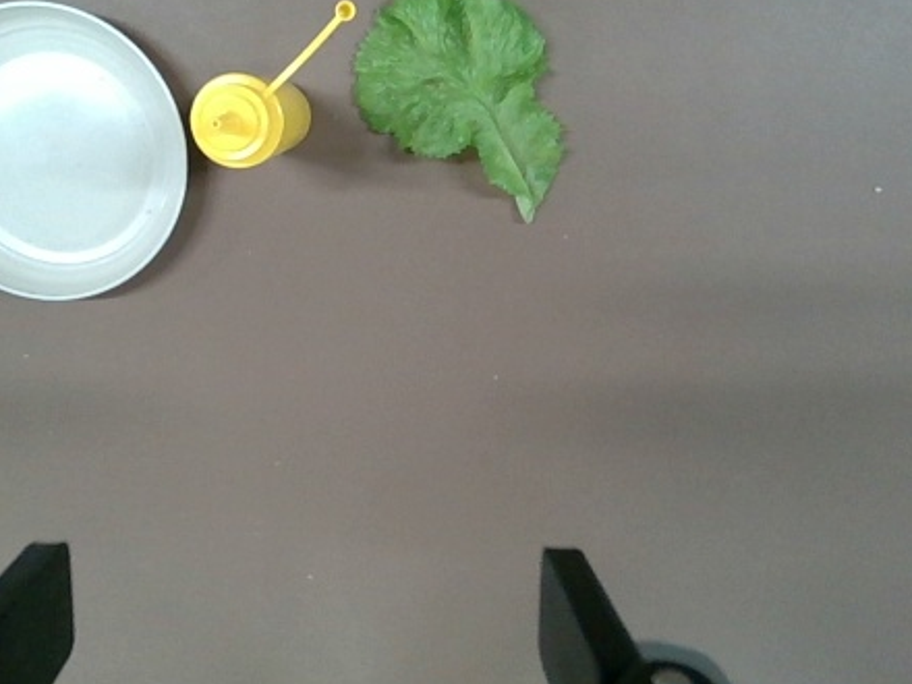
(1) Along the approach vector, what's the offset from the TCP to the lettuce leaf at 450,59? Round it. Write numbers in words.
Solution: thirty-seven centimetres
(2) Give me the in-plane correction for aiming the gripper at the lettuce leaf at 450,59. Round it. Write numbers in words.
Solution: right by seven centimetres and up by sixteen centimetres
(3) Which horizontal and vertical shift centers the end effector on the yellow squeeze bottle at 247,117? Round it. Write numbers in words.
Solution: left by four centimetres and up by eleven centimetres
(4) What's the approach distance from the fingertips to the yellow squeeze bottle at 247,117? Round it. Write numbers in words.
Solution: twenty-four centimetres
